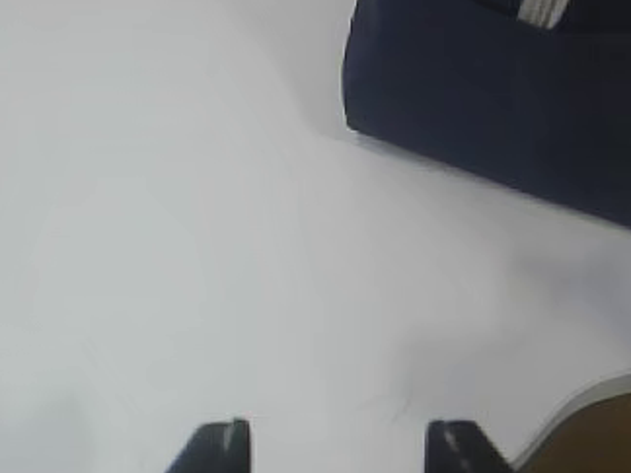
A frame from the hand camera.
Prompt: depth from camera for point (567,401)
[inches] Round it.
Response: 14 inches.

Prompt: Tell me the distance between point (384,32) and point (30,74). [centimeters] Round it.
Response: 19 centimeters.

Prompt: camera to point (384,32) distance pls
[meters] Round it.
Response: 0.36 meters.

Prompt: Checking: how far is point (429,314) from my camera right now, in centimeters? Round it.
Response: 37 centimeters.

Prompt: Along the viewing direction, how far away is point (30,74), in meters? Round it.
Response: 0.46 meters.

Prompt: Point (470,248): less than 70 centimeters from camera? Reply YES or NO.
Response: YES.

